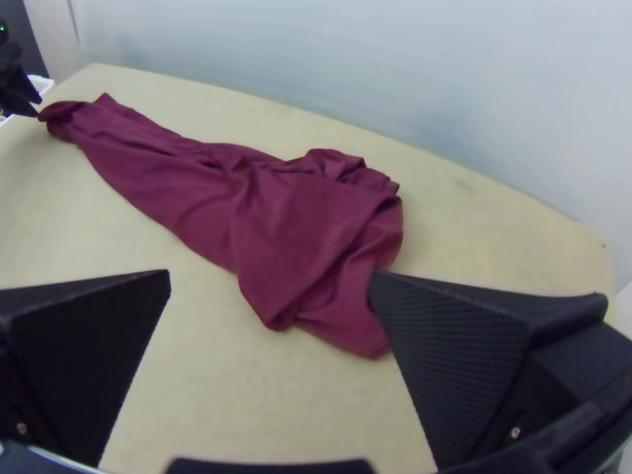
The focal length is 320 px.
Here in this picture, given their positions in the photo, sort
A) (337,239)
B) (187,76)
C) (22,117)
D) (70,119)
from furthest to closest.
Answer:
(187,76) → (22,117) → (70,119) → (337,239)

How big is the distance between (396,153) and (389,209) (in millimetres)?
156

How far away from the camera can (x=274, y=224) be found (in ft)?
0.98

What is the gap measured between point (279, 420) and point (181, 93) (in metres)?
0.53

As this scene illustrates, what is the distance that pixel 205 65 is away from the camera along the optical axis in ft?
2.10

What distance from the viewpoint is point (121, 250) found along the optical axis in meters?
0.31

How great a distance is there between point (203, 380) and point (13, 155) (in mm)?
556

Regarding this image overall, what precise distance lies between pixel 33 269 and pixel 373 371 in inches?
15.65

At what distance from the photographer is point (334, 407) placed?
246 mm

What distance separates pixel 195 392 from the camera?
9.47 inches

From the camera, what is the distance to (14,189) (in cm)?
33.9

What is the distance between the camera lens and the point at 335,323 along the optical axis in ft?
0.88

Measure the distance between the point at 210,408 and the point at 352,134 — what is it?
395 mm

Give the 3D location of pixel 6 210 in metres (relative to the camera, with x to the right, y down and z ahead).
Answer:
(-0.467, -0.021, 0.314)

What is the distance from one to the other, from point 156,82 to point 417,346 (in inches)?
25.72

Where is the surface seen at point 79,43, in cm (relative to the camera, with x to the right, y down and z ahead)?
(-84.8, -69.1, 76.3)

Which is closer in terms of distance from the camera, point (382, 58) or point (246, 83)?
point (382, 58)

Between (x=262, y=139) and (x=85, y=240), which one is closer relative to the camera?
(x=85, y=240)

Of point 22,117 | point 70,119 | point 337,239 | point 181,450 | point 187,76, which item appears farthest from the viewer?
point 187,76

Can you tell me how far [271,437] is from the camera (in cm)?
22.6

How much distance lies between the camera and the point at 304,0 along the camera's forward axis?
0.44 meters

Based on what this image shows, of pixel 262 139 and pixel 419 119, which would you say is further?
pixel 419 119

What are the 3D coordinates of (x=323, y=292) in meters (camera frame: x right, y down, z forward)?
(0.007, 0.050, 0.282)
